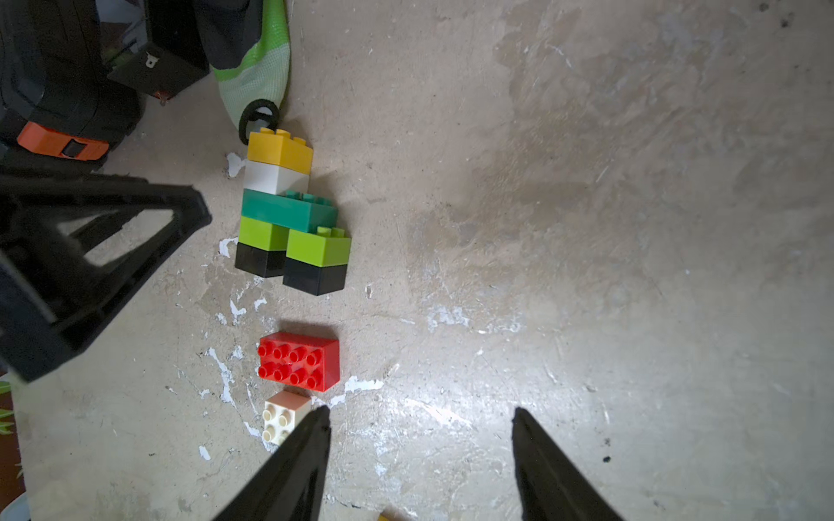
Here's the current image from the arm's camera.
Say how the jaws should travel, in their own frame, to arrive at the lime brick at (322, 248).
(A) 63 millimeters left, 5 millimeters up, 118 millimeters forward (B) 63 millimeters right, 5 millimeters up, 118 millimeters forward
(A) 63 millimeters left, 5 millimeters up, 118 millimeters forward
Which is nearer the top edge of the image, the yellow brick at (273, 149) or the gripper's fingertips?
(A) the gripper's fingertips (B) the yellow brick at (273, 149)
(B) the yellow brick at (273, 149)
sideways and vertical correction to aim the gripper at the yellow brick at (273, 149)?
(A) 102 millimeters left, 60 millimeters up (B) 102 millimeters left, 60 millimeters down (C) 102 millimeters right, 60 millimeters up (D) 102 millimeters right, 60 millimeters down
(A) 102 millimeters left, 60 millimeters up
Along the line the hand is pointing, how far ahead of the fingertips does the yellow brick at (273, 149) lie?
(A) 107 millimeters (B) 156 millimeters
(B) 156 millimeters
